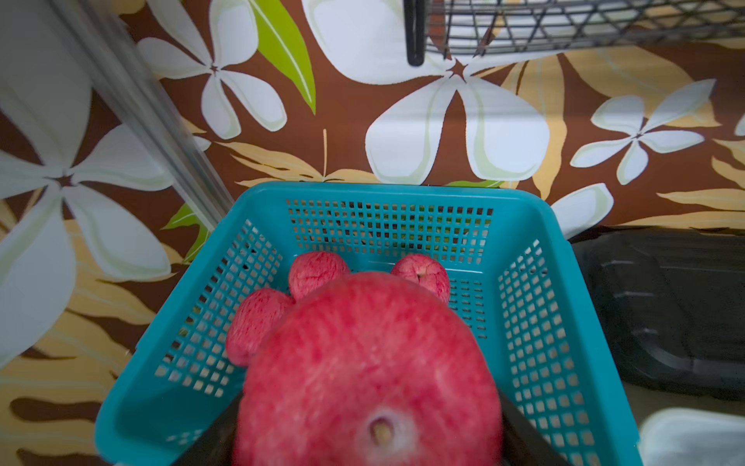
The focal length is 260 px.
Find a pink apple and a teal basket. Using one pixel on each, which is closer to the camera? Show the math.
Pink apple: at (371, 387), depth ~ 5.7 cm
Teal basket: at (490, 233), depth ~ 30.3 cm
Compare the depths: 5.7 < 30.3
Answer: pink apple
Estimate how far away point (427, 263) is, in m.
0.28
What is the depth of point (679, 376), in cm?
20.6
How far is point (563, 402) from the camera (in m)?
0.19
